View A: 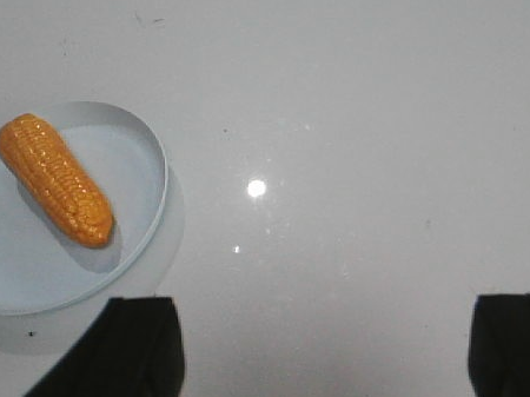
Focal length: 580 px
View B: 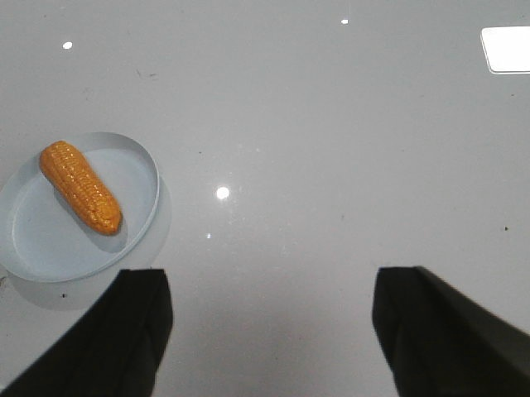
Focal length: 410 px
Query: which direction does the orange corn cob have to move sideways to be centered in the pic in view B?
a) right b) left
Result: a
